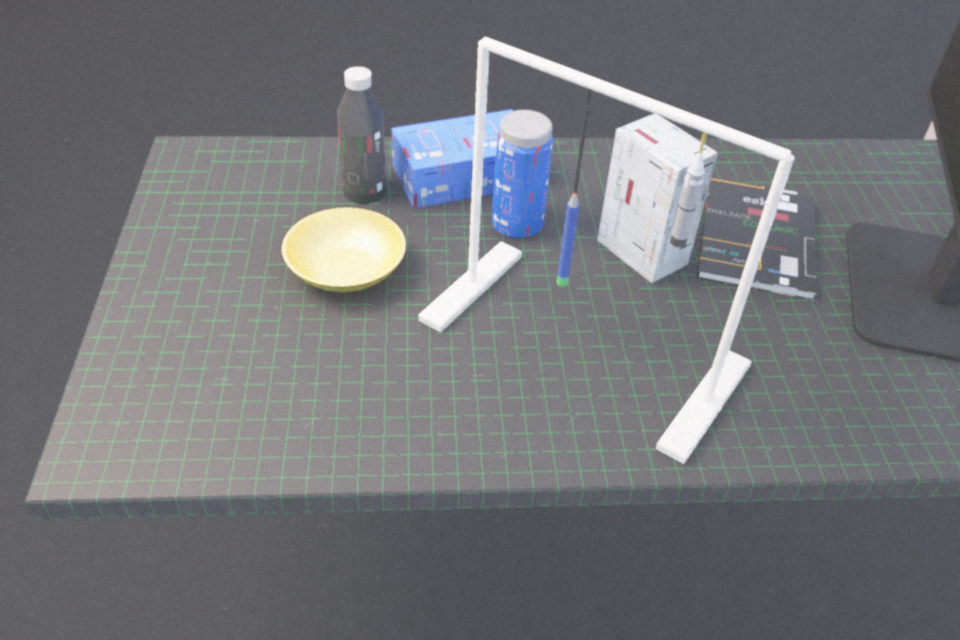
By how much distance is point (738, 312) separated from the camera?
0.821 meters

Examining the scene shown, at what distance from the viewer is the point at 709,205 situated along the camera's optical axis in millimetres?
1151

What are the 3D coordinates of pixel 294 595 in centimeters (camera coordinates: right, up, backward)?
(-31.4, -46.7, -152.5)

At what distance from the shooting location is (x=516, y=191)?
1.049 m

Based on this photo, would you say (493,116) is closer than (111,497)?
No

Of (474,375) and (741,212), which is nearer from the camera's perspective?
(474,375)

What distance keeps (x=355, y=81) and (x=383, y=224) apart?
167mm

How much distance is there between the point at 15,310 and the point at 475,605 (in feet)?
4.012

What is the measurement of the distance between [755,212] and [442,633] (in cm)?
84.7

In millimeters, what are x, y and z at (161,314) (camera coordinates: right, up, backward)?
(-348, 6, -983)

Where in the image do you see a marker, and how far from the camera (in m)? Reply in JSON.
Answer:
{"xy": [688, 202], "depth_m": 0.782}

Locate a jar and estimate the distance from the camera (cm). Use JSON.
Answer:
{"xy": [521, 173], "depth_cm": 103.1}

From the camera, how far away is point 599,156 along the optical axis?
1240mm

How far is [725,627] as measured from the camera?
59.71 inches

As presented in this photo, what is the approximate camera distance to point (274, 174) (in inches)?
46.36

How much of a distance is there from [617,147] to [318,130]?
1692mm

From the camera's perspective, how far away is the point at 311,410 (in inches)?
35.25

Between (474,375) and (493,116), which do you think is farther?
(493,116)

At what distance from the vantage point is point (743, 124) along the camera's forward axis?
266.8 centimetres
